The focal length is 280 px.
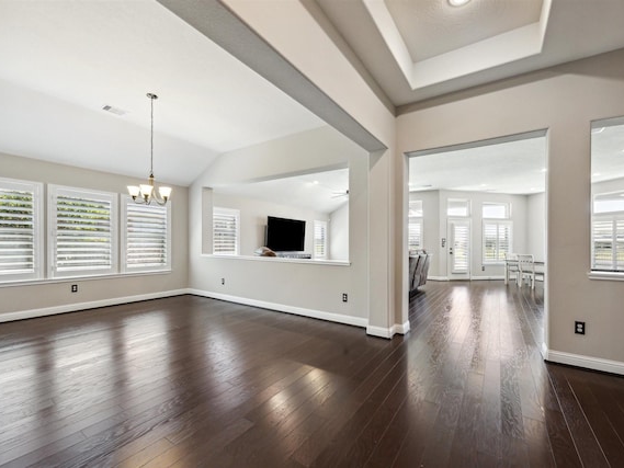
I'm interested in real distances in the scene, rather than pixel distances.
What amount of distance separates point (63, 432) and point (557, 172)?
446 cm

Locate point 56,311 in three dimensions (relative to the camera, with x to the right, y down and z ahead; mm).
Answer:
(-3994, 1223, 4472)

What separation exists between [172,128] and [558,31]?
4787mm

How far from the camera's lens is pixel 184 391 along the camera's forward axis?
2.24 metres

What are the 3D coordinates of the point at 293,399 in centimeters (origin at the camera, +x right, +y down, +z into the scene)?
(-14, 126, 211)

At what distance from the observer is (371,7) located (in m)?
2.12

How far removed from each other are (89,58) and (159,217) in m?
3.43

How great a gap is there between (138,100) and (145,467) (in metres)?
3.82

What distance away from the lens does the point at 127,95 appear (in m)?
3.47

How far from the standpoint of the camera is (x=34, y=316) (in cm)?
429

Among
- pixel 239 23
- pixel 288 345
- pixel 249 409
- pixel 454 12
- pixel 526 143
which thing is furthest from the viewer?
pixel 526 143

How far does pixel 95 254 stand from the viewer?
496 cm

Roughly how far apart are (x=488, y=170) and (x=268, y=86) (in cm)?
540

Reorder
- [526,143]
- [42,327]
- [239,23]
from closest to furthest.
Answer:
[239,23] < [42,327] < [526,143]

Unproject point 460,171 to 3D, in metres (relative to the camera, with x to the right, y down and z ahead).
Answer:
(3.44, -1.44, 6.31)

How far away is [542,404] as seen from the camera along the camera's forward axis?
199 centimetres

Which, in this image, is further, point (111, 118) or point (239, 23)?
point (111, 118)

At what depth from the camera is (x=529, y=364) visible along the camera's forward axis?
8.64ft

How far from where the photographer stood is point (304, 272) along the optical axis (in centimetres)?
437

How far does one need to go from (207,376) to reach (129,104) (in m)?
3.50

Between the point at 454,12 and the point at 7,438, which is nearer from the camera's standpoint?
the point at 7,438

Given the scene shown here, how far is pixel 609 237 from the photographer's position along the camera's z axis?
6.72 meters

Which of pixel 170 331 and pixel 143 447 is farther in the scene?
pixel 170 331
